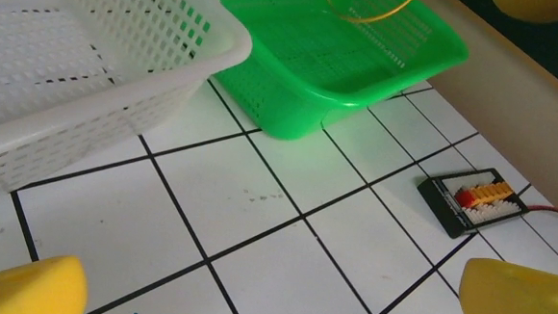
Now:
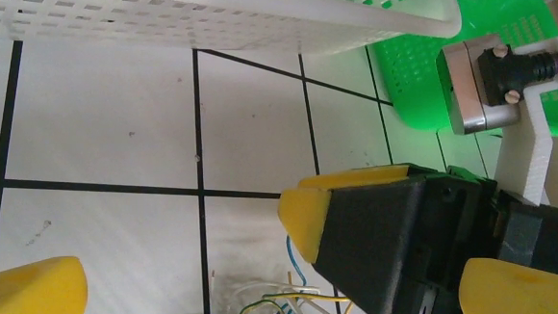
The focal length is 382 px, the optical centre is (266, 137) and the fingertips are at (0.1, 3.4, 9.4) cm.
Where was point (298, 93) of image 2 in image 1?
[150, 173]
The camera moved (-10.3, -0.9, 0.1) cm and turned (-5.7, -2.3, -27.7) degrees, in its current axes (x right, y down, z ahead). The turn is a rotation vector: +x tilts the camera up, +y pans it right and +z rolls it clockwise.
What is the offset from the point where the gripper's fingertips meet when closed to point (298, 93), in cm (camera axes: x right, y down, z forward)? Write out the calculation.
Match in image 1: (150, 173)
Lens distortion: small
With the camera's turn undone = (150, 173) rotated by (5.7, 2.3, 27.7) degrees = (171, 82)
Disparity in x = 171 - 298 = -127 px
Pixels from centre = 171 - 266 = -95 px
Depth = (focal length × move right - pixels from centre × move ahead) / disparity = (382 × (-10.3) - (-95) × 0.1) / (-127) = (-3934.6 - (-9.5)) / (-127) = -3925.1 / (-127) = 30.9 cm
Right of the camera = (x - centre x) × depth / focal length = (298 - 266) × 30.9 / 382 = 2.6 cm
Down from the camera = (y - centre y) × depth / focal length = (93 - 137) × 30.9 / 382 = -3.6 cm
Offset = (right, down, depth) - fingertips = (2.6, -3.6, 30.9) - (0.1, 3.4, 9.4) = (2.5, -7.0, 21.5) cm
Between the fingers? no
